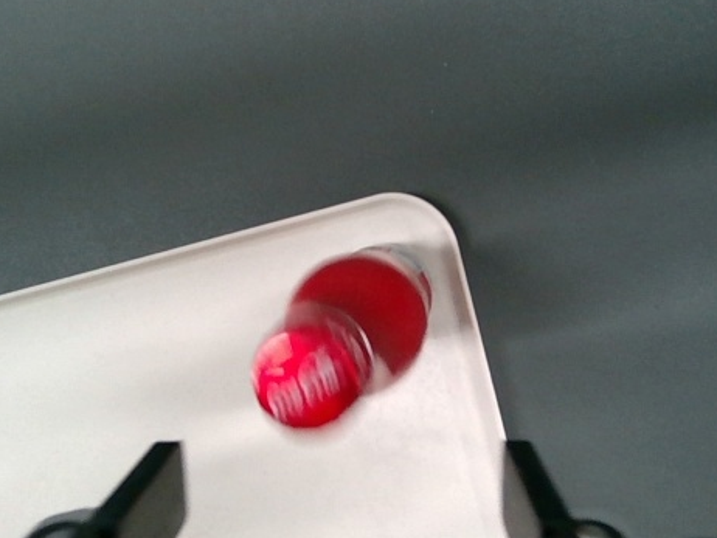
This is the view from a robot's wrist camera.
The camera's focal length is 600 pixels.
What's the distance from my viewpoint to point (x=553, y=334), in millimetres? Around 313 mm.
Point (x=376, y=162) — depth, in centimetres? Point (x=376, y=162) sits about 31.6 cm away.
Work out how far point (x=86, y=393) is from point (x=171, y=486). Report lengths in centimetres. It comes to 23.7 cm.
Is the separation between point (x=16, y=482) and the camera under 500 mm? yep
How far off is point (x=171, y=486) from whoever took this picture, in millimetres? That's 136 mm.
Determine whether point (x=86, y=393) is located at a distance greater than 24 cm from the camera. yep
